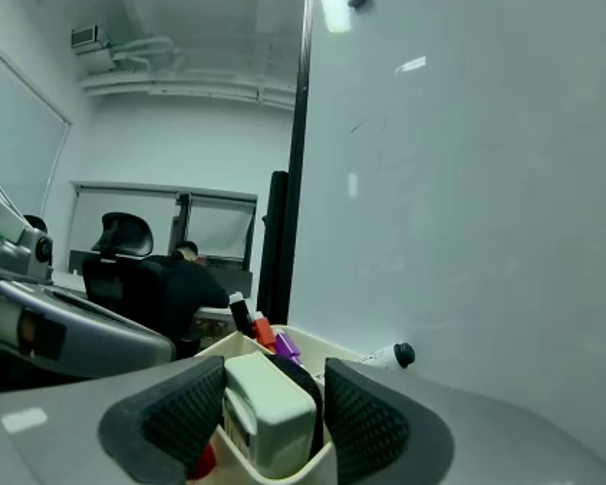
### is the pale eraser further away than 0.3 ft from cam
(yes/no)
No.

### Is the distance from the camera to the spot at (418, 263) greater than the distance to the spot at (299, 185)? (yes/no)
No.

